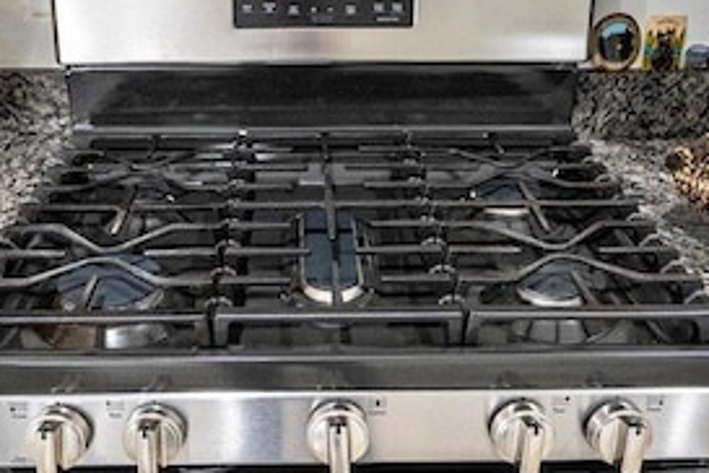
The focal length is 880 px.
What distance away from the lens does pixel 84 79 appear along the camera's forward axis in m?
1.28

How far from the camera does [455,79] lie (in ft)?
4.33

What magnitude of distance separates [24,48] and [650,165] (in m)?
0.94

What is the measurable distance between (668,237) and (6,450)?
0.78m

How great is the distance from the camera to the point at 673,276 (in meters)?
0.91

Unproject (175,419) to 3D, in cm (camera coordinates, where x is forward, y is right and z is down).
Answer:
(79, -16, 17)

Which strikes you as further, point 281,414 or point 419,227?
point 419,227

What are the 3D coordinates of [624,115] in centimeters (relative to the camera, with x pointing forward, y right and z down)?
(138, 41, -18)

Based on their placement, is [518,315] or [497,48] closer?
[518,315]

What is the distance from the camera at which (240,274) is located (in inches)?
36.5

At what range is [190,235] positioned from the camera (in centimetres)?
101

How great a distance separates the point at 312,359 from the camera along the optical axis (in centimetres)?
79

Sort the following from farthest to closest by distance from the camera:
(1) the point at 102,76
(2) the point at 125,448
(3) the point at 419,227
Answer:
(1) the point at 102,76, (3) the point at 419,227, (2) the point at 125,448

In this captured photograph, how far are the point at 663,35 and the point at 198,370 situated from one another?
0.95 metres

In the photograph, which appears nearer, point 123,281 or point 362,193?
point 123,281

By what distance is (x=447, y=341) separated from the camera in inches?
33.1

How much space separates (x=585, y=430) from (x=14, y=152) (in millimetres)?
896

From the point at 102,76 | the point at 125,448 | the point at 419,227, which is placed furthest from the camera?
the point at 102,76

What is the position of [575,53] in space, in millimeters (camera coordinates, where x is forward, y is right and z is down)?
(1325, 320, -264)

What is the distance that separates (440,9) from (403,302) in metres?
0.56

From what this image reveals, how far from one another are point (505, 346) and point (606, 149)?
2.06ft

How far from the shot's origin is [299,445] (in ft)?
2.69

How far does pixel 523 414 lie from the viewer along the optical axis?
0.80 metres
